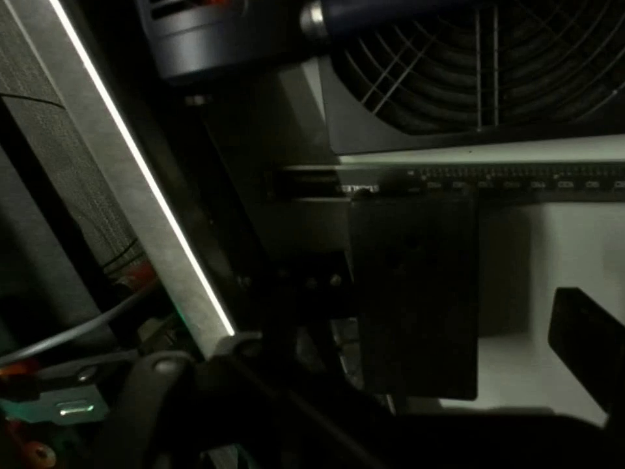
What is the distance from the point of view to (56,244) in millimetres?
240

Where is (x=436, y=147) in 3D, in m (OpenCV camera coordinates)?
(0.051, -0.036, 0.193)

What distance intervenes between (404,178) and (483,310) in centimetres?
7.3

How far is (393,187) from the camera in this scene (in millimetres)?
207

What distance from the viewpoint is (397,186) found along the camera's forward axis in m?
0.21

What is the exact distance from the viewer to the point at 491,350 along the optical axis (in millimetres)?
224

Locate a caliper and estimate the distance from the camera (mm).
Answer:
[541,184], 189 mm

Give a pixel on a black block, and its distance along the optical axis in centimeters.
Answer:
(411, 292), 17.3 centimeters

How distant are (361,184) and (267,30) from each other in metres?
0.08

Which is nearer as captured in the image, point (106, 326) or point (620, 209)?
point (620, 209)

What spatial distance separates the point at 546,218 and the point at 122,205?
0.17 m

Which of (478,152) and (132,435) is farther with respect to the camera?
(478,152)

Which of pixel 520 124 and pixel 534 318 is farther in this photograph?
pixel 534 318

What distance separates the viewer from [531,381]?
0.22 m

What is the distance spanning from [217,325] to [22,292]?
0.470 ft

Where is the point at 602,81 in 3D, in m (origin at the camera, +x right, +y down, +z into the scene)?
(0.105, -0.055, 0.168)

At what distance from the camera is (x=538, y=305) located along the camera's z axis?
0.689 ft

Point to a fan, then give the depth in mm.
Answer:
(502, 71), 177 mm

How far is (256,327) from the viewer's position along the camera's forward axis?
192 millimetres

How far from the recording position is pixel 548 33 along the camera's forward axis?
0.17 meters
